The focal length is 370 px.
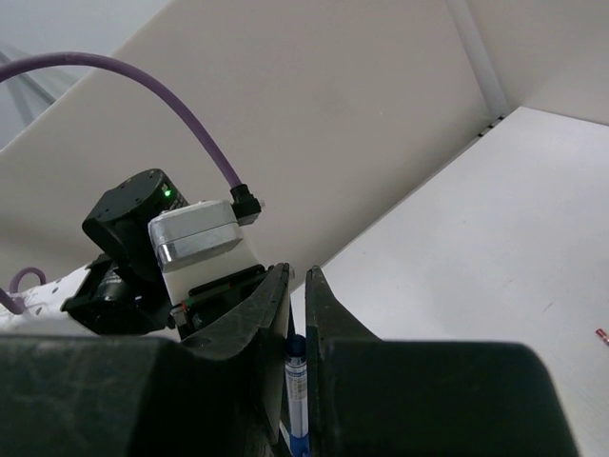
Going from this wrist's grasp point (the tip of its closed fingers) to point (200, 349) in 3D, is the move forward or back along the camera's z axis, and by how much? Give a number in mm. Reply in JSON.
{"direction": "back", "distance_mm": 82}

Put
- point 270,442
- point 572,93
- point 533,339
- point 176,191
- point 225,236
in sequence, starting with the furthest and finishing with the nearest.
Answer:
point 572,93, point 533,339, point 176,191, point 225,236, point 270,442

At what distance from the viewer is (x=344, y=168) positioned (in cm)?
78.8

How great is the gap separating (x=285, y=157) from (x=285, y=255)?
22.2 centimetres

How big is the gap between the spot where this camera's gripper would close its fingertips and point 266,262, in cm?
68.1

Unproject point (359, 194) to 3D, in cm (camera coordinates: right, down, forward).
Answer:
(10.2, -6.8, 82.6)

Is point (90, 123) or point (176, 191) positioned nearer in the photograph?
point (176, 191)

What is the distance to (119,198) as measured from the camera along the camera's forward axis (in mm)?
261

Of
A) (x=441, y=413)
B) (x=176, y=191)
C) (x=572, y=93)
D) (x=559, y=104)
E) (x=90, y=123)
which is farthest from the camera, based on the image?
(x=559, y=104)

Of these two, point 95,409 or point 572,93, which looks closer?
point 95,409

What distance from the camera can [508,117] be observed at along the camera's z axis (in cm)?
77.7

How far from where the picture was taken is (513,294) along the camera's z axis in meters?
0.53

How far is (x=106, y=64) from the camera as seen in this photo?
225mm

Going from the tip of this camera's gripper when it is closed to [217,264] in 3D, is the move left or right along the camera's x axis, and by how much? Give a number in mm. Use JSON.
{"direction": "left", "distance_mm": 50}

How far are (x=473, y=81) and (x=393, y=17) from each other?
240mm

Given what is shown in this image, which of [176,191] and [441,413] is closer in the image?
[441,413]

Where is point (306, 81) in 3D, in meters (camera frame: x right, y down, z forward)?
(-0.011, -0.265, 0.686)

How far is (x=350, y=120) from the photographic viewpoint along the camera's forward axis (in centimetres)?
74.6

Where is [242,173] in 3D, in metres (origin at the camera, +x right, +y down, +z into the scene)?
(-0.136, -0.100, 0.719)

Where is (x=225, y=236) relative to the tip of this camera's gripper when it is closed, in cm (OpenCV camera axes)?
(-3.8, -1.4, 4.1)

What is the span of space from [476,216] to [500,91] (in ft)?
1.12

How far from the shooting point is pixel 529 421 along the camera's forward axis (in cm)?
3.0

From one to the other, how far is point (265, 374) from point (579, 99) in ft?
2.58

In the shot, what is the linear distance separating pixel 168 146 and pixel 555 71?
68.7 cm

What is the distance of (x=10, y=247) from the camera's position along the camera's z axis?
2.052ft

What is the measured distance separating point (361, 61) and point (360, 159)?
0.19 metres

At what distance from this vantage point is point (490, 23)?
696 millimetres
